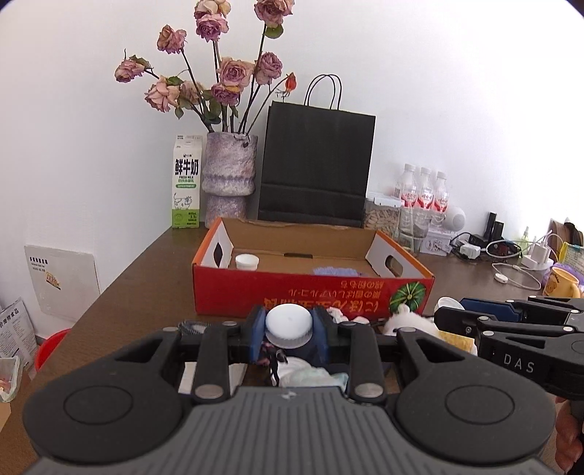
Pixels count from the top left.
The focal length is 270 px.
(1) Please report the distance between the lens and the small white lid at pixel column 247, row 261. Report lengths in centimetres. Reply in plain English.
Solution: It's about 45.8cm away.
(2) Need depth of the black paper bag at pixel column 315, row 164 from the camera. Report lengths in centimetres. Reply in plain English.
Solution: 60.3cm.
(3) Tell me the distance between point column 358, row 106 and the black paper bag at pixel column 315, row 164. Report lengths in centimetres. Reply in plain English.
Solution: Approximately 23.7cm.
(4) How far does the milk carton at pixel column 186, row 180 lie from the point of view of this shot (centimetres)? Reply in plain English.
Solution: Close to 60.2cm.
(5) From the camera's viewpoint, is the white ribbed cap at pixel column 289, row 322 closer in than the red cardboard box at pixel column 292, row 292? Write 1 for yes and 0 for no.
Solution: 1
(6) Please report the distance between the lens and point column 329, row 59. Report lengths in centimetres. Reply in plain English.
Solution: Close to 60.7cm.
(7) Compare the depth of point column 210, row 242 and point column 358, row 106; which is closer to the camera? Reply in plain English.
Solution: Point column 210, row 242, I think.
